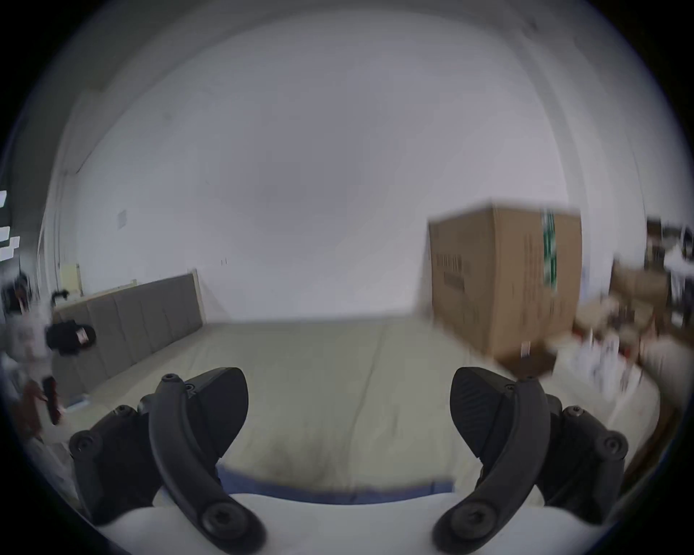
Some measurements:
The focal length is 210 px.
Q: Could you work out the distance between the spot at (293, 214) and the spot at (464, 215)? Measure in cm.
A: Close to 88.3 cm.
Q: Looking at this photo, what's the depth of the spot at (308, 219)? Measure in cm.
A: The camera is 112.1 cm from the spot at (308, 219).
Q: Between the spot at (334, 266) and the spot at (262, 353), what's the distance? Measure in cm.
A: 60.3 cm
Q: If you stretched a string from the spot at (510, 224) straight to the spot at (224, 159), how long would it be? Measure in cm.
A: Best guess: 158.8 cm.
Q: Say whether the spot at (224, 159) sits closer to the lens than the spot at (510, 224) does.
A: no
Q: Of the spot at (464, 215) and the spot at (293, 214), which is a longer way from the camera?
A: My answer is the spot at (293, 214).
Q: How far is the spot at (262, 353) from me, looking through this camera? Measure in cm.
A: The camera is 82.2 cm from the spot at (262, 353).
